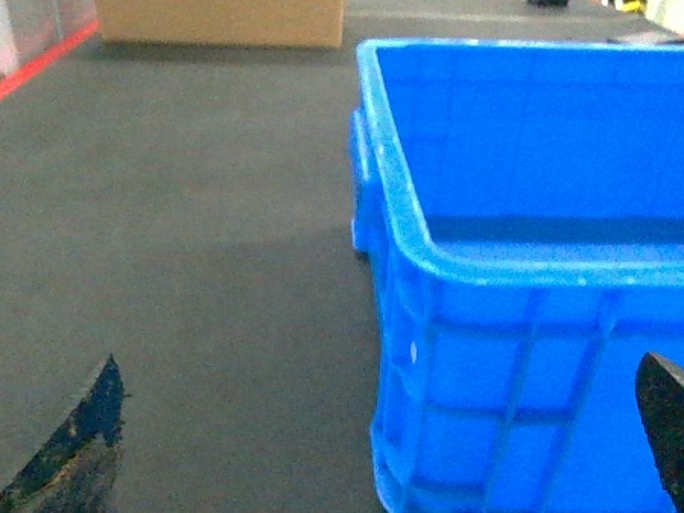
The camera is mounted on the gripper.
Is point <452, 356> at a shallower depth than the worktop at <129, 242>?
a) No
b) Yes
b
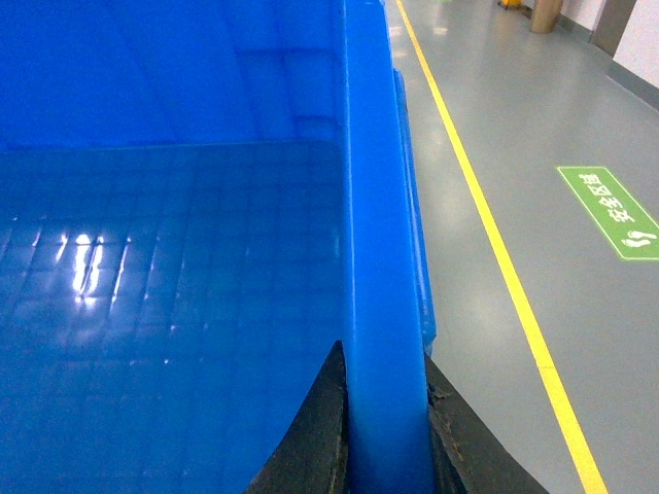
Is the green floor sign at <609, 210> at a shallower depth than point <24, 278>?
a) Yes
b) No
b
